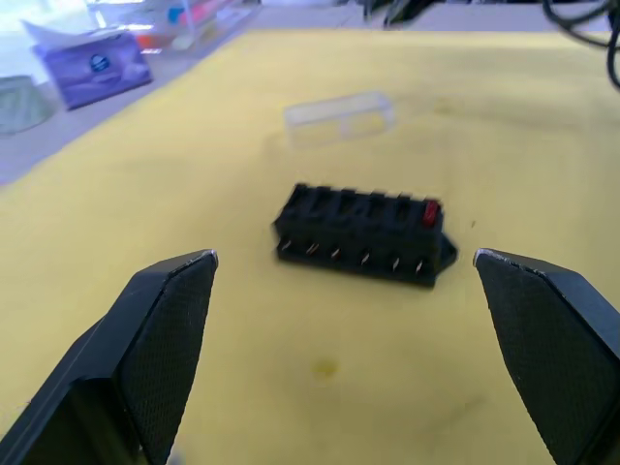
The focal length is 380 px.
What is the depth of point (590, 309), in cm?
6.6
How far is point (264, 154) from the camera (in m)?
0.322
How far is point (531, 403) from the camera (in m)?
0.076
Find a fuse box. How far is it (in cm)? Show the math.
Location: (361, 232)
Edge pixels: (278, 215), (456, 247)
Size in the image = √((456 − 278)² + (247 − 215)²) = 181 px
Real size ≈ 10.3 cm
Depth = focal length × real size ÷ size in the image = 380 × 10.3 ÷ 181 = 21.6 cm
